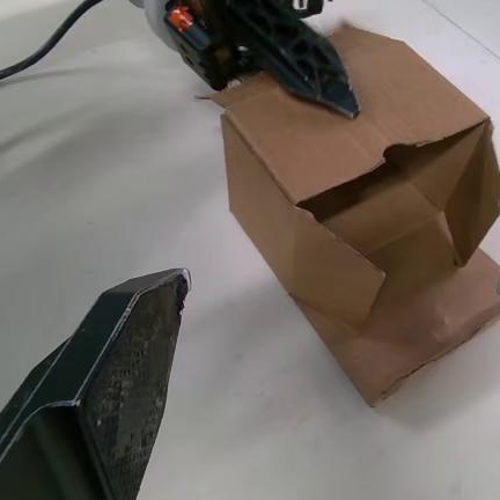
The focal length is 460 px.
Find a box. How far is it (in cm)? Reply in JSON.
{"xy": [368, 211], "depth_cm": 24.0}
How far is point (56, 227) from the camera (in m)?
0.232
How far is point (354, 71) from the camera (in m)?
0.205
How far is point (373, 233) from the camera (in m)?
0.233
